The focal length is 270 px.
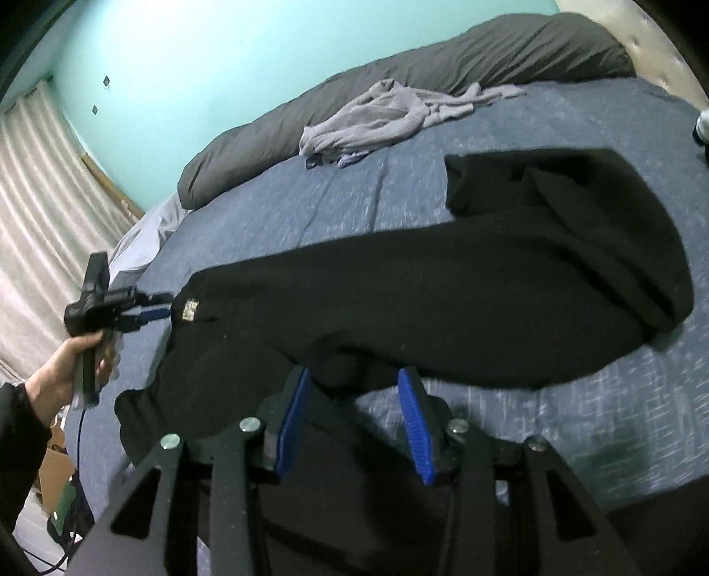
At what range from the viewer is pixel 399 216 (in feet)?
0.971

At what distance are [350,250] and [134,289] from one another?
0.941ft

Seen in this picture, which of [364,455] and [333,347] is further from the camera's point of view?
[333,347]

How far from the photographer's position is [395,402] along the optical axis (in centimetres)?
17.5

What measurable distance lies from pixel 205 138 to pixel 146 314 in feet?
3.847

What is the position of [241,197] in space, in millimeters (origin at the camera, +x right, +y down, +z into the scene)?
(-340, -325, 740)

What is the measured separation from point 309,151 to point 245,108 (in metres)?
0.730

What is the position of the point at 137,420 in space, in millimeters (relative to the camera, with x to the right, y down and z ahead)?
(-278, 150, 244)

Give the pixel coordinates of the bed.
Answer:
(336, 208)

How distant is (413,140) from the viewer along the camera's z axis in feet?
1.478

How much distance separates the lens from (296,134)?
70.6cm

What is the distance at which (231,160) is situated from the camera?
2.711ft

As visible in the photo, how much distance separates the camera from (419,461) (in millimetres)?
74

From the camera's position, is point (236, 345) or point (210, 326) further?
point (210, 326)

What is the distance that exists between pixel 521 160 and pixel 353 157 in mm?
381

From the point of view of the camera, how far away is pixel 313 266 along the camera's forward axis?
25.6 cm

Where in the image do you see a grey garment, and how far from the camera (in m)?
(377,115), 0.493 m

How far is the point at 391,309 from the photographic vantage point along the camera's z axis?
178 millimetres

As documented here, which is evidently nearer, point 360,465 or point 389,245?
point 360,465

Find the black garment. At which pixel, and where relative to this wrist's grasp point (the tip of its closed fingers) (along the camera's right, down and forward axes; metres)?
(421, 288), offset (0.043, -0.047, 0.045)
